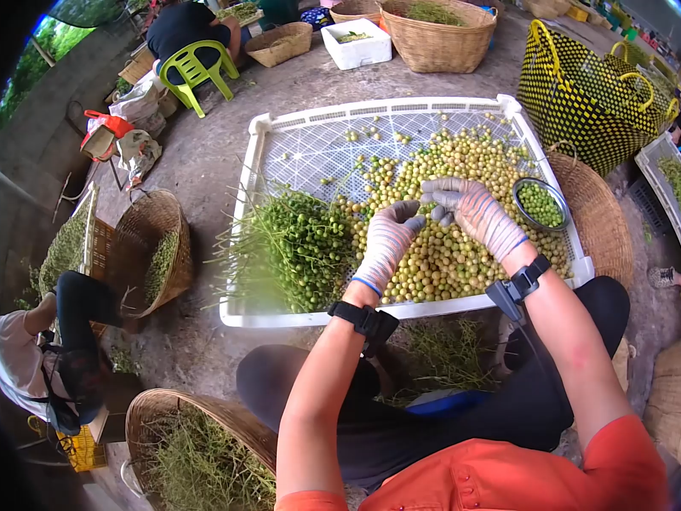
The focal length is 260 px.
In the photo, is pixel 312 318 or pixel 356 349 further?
pixel 312 318

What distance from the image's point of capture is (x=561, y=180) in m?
0.685

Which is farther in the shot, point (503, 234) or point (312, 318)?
point (312, 318)

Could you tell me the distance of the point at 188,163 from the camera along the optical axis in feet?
4.064

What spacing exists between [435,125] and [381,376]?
69.5 cm

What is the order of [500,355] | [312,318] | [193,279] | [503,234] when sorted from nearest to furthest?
[503,234] → [312,318] → [500,355] → [193,279]

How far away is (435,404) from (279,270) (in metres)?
0.435

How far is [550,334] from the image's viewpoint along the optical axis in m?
0.251

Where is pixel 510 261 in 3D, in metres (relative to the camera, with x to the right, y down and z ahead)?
(0.230, 0.008, 0.302)

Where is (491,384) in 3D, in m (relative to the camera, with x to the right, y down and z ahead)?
(0.338, 0.299, 0.475)

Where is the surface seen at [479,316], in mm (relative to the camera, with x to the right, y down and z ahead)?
(427, 189, 711)

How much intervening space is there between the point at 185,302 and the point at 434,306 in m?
0.918

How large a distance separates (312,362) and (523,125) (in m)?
0.796

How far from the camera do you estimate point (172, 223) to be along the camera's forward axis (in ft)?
3.407

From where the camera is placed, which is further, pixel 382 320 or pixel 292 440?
pixel 382 320

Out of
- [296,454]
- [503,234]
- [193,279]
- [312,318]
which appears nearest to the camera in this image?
[296,454]

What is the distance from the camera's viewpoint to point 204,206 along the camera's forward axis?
106.5 centimetres

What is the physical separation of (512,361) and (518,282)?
372 mm

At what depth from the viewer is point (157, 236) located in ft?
3.312

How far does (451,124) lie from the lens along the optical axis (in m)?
0.625

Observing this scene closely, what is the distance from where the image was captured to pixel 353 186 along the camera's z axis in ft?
1.988

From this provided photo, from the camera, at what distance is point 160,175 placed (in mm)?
1261

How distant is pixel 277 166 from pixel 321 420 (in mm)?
614
